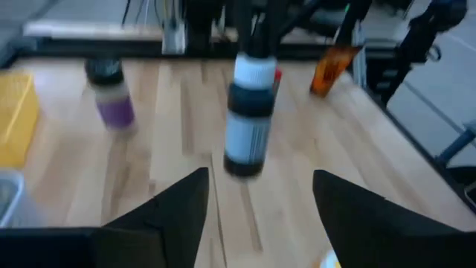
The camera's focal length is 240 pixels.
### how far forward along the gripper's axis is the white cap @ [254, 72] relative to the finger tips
Roughly 6.3 centimetres

